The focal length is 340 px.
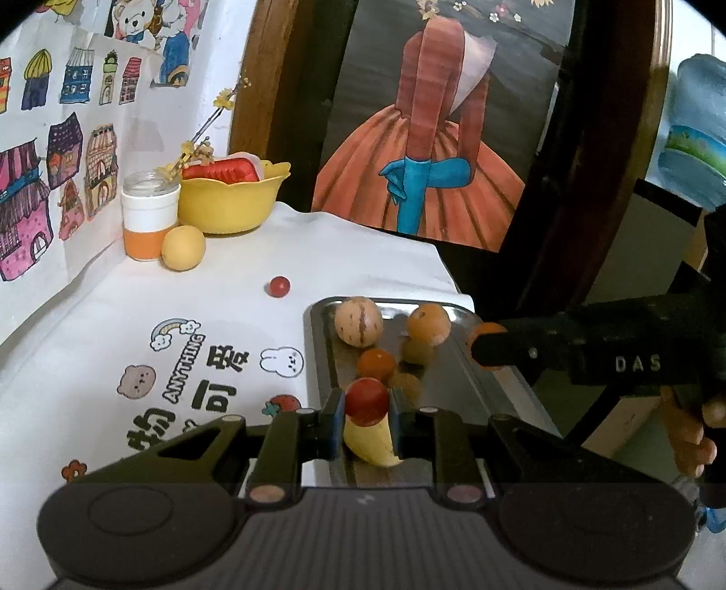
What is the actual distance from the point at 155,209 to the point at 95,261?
0.101m

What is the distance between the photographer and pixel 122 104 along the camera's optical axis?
0.861 ft

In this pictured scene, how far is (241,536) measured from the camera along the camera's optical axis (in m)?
0.044

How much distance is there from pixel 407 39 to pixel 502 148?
0.403 meters

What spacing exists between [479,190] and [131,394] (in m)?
0.943

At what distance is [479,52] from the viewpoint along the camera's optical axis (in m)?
0.649

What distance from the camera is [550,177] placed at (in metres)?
0.875

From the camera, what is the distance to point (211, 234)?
475 millimetres

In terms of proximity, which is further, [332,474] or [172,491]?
[332,474]

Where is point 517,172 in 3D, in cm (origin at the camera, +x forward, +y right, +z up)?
(86.1, 45.0, 42.4)

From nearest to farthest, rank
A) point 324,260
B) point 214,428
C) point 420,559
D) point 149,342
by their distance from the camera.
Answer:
point 420,559, point 214,428, point 149,342, point 324,260

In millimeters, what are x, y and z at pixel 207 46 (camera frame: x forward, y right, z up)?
(409, -286, 485)

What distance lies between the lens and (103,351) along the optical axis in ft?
0.782

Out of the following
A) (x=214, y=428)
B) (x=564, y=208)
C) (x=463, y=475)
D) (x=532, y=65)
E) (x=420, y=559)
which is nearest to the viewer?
(x=420, y=559)

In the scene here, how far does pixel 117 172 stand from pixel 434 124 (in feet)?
2.434

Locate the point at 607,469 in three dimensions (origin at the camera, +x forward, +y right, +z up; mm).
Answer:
(57, 56, -36)

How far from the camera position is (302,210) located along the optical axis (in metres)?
0.871

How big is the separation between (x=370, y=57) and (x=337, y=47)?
85 millimetres

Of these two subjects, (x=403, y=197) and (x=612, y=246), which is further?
(x=403, y=197)

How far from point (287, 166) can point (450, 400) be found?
1.484 ft

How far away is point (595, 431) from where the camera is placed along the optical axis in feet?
2.186

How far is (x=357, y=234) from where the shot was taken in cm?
60.3

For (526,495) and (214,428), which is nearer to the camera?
(526,495)
